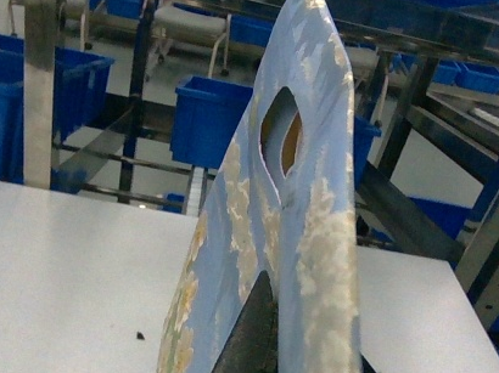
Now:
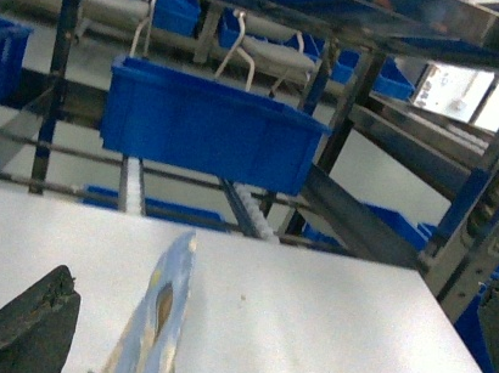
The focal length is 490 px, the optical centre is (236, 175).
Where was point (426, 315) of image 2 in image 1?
[450, 300]
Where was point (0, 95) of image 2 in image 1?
[89, 118]
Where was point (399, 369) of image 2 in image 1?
[410, 344]
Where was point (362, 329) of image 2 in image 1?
[380, 310]
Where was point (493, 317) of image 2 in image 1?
on the gripper
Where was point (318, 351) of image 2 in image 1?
hidden
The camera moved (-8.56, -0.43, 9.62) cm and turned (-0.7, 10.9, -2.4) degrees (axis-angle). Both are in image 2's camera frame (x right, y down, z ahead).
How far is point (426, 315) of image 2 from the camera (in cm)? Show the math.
In image 1: (450, 300)
Lens distortion: small
Without the rotation = (450, 300) rotated by (0.7, -10.9, 2.4) degrees = (341, 293)
Shift in x = 341 - 426 = -85 px
Pixels from centre = 341 - 236 = 105 px
Depth = (focal length × move right - pixels from centre × move ahead) / shift = (490 × (-8.56) - 105 × 9.62) / (-85) = (-4194.4 - 1010.1) / (-85) = -5204.5 / (-85) = 61.2 cm
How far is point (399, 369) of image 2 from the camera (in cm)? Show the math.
In image 1: (410, 344)
Lens distortion: small
Without the rotation = (410, 344) rotated by (0.7, -10.9, 2.4) degrees = (303, 335)
Shift in x = 303 - 399 = -96 px
Pixels from centre = 303 - 236 = 67 px
Depth = (focal length × move right - pixels from centre × move ahead) / shift = (490 × (-8.56) - 67 × 9.62) / (-96) = (-4194.4 - 644.54) / (-96) = -4838.94 / (-96) = 50.4 cm
